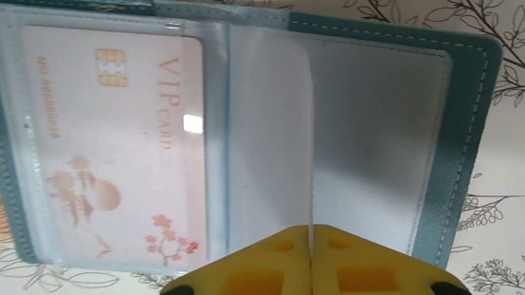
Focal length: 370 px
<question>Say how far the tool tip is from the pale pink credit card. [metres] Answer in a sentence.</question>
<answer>The fingertips are 0.074 m from the pale pink credit card.</answer>
